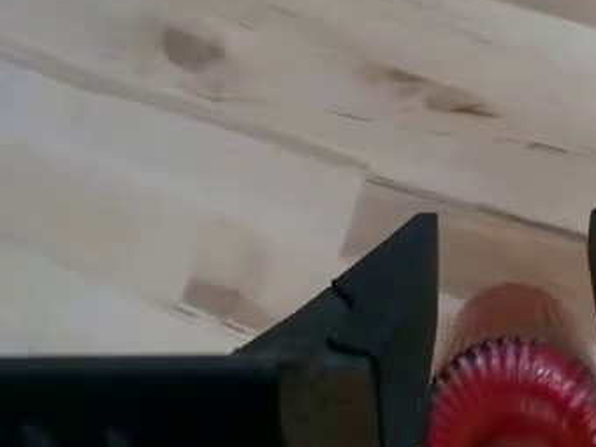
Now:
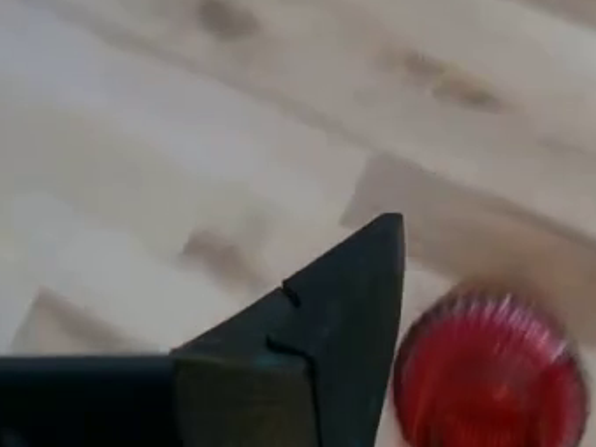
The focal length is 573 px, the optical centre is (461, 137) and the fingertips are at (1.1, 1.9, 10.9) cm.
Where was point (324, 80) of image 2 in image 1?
[303, 103]
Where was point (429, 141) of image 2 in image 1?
[421, 157]
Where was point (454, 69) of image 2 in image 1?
[436, 79]
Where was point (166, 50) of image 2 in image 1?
[133, 88]
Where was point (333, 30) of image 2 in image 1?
[304, 50]
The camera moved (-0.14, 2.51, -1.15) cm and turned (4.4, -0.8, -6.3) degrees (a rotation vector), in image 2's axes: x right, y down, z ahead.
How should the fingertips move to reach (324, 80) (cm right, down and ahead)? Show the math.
Match in image 1: (303, 103)
Lens distortion: small
Without the rotation = (303, 103) rotated by (-4.4, 0.8, 6.3) degrees = (314, 130)
Disparity in y = 130 - 80 = 50 px
Pixels from centre = 130 - 137 = -7 px
Depth = (focal length * move down - pixels from centre * move ahead) / disparity = (573 * 2.51 - (-7) * (-1.15)) / 50 = (1438.23 - 8.05) / 50 = 1430.18 / 50 = 28.6 cm
Right of the camera = (x - centre x) * depth / focal length = (324 - 461) * 28.6 / 573 = -6.8 cm
Down from the camera = (y - centre y) * depth / focal length = (80 - 137) * 28.6 / 573 = -2.8 cm
Offset = (right, down, depth) - fingertips = (-6.8, -2.8, 28.6) - (1.1, 1.9, 10.9) = (-7.9, -4.7, 17.7) cm
Between the fingers? no
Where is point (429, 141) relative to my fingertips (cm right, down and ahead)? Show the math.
Match in image 1: (421, 157)
Lens distortion: small
Without the rotation = (421, 157) rotated by (-4.4, 0.8, 6.3) degrees = (424, 197)
Disparity in y = 197 - 141 = 56 px
Pixels from centre = 197 - 137 = 60 px
Depth = (focal length * move down - pixels from centre * move ahead) / disparity = (573 * 2.51 - 60 * (-1.15)) / 56 = (1438.23 - (-69)) / 56 = 1507.23 / 56 = 26.9 cm
Right of the camera = (x - centre x) * depth / focal length = (429 - 461) * 26.9 / 573 = -1.5 cm
Down from the camera = (y - centre y) * depth / focal length = (141 - 137) * 26.9 / 573 = 0.2 cm
Offset = (right, down, depth) - fingertips = (-1.5, 0.2, 26.9) - (1.1, 1.9, 10.9) = (-2.6, -1.7, 16.0) cm
Between the fingers? no
